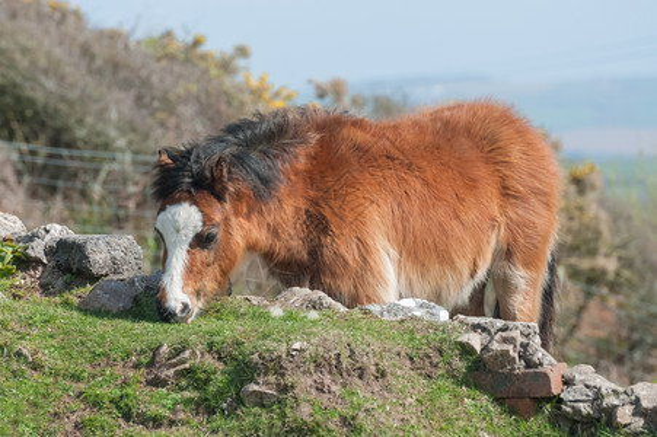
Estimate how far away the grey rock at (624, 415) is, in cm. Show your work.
Edge pixels: (611, 417), (634, 417)
Physical span ≈ 14.2 cm
Apparent span = 634 - 611 = 23 px
Focal length ≈ 1990 px
Depth = focal length × physical span / apparent span = 1990 × 14.2 / 23 = 1228.6 cm
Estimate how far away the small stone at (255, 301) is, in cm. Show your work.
Edge pixels: (235, 297), (271, 304)
Physical span ≈ 27.9 cm
Apparent span = √((271 - 235)² + (304 - 297)²) = 37 px
Depth = focal length × physical span / apparent span = 1990 × 27.9 / 37 = 1500.6 cm
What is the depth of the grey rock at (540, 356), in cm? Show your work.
Edge pixels: (522, 359), (555, 359)
Physical span ≈ 21.1 cm
Apparent span = 555 - 522 = 33 px
Depth = focal length × physical span / apparent span = 1990 × 21.1 / 33 = 1272.4 cm
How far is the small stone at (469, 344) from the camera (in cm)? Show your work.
Edge pixels: (455, 340), (482, 340)
Physical span ≈ 17.4 cm
Apparent span = 482 - 455 = 27 px
Depth = focal length × physical span / apparent span = 1990 × 17.4 / 27 = 1282.4 cm
